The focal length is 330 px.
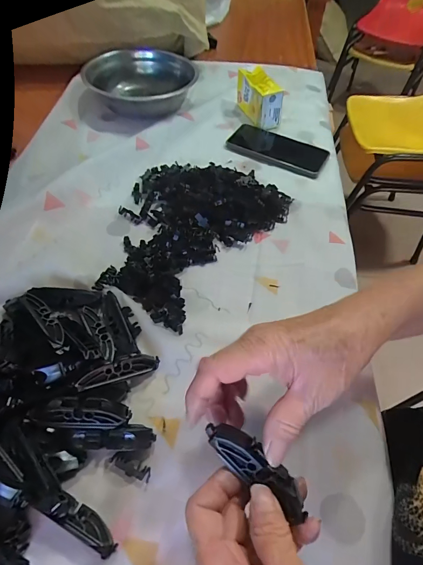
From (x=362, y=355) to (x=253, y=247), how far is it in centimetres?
24.2

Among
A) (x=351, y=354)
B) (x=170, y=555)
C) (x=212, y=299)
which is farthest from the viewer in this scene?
(x=212, y=299)

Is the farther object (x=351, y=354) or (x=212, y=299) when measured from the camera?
(x=212, y=299)

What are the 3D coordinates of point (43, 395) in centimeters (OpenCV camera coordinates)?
(-14.4, 9.7, 28.5)

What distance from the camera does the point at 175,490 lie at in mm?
266

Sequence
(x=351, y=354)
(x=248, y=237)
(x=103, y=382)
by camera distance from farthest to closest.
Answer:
(x=248, y=237) > (x=103, y=382) > (x=351, y=354)

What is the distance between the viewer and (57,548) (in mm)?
244

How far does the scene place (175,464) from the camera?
276 mm

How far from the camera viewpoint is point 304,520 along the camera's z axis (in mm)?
216

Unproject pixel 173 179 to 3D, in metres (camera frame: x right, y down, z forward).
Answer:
(-0.054, -0.145, 0.469)

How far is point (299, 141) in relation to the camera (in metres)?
0.578

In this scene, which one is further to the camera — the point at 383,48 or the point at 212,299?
the point at 383,48

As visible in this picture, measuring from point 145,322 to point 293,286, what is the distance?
17.8 cm

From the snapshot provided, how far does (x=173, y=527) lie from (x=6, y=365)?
7.42 inches

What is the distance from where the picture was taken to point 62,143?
0.547 m

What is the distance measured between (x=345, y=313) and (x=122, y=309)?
0.740 feet

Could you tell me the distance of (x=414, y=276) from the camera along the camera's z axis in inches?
10.26

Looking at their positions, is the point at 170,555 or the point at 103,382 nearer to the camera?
the point at 170,555

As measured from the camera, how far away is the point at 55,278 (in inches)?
14.74

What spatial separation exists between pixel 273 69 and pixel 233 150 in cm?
33.5

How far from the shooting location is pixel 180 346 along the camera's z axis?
1.097 feet

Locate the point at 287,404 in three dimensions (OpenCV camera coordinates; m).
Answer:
(0.050, 0.080, 0.218)

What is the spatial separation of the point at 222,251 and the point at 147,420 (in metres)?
0.219
